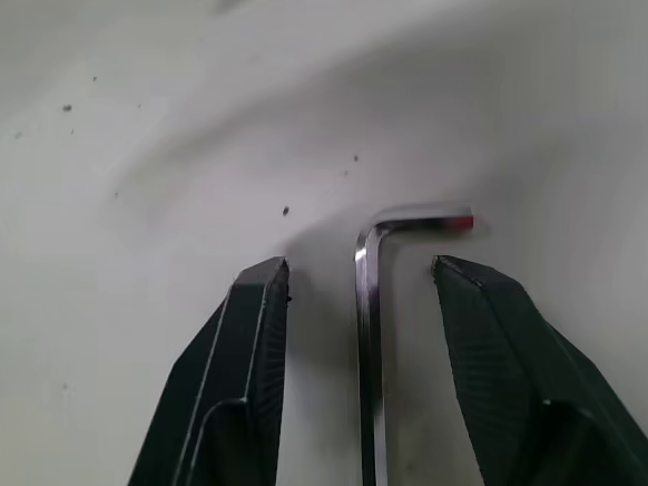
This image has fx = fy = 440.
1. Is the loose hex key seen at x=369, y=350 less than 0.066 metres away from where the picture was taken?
no
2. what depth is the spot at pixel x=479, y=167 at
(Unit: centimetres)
around 10.5 centimetres
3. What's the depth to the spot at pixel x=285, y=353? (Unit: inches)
around 3.8 inches
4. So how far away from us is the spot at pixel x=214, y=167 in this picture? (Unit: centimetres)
around 11.8 centimetres
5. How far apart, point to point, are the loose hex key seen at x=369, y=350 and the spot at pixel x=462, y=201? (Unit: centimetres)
around 4.1 centimetres
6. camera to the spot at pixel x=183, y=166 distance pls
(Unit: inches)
around 4.7 inches
